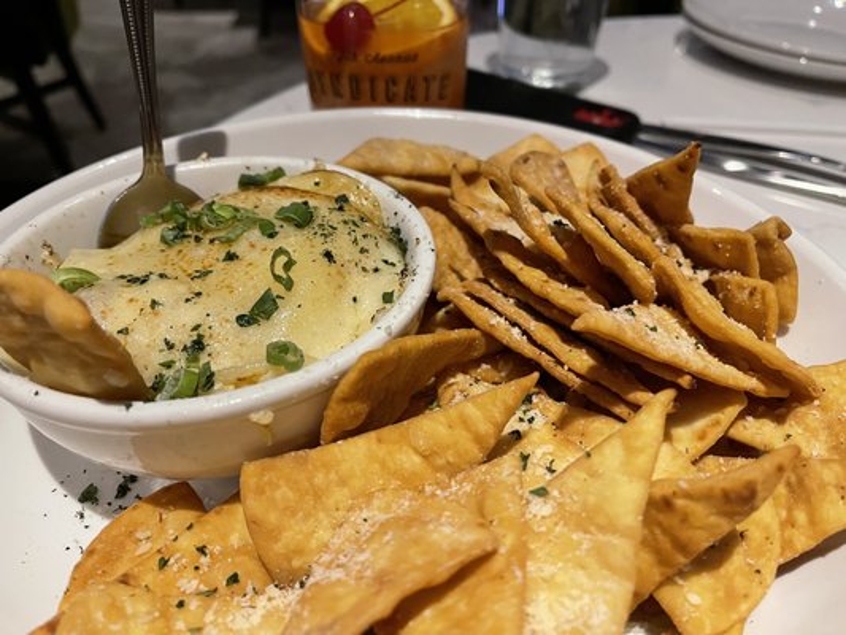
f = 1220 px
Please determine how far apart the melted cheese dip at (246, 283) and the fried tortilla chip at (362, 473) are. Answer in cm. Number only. 6.9
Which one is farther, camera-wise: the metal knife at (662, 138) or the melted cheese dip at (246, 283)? metal knife
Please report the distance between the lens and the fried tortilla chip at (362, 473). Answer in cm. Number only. 33.5
